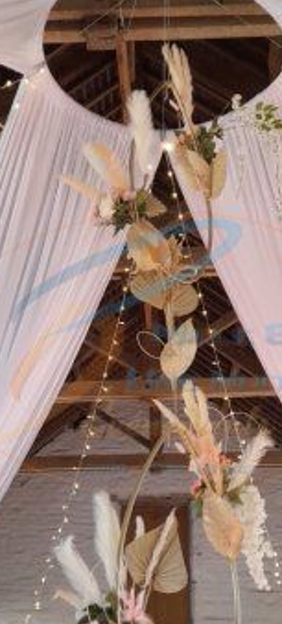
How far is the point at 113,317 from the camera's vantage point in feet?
29.4

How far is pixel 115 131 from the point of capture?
3.48 metres

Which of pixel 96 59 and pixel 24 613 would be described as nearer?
pixel 96 59

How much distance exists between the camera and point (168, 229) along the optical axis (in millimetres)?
4212

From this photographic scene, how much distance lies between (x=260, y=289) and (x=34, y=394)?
0.88m

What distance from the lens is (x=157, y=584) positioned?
1.56 meters

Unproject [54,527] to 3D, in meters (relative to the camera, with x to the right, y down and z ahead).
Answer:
(-0.91, 2.26, 9.57)

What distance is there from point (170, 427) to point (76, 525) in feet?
26.6

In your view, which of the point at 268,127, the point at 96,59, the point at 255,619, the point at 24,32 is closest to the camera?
the point at 268,127

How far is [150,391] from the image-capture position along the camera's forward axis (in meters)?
7.77

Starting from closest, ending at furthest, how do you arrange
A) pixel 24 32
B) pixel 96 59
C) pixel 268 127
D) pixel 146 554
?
1. pixel 146 554
2. pixel 268 127
3. pixel 24 32
4. pixel 96 59

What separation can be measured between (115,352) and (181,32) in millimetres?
5604

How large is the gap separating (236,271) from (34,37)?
3.46 ft

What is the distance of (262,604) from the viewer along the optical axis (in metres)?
9.14

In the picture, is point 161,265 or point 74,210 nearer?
point 161,265

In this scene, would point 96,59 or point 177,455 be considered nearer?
point 96,59

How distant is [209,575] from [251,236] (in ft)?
21.7

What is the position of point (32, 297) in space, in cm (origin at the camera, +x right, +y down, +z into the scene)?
(-38, -5, 320)

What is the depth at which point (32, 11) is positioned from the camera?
2.88m

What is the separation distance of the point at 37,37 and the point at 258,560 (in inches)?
80.1

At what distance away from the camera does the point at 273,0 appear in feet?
9.10

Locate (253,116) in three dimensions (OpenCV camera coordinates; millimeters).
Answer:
(392, -678, 3221)

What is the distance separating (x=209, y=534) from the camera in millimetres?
1696
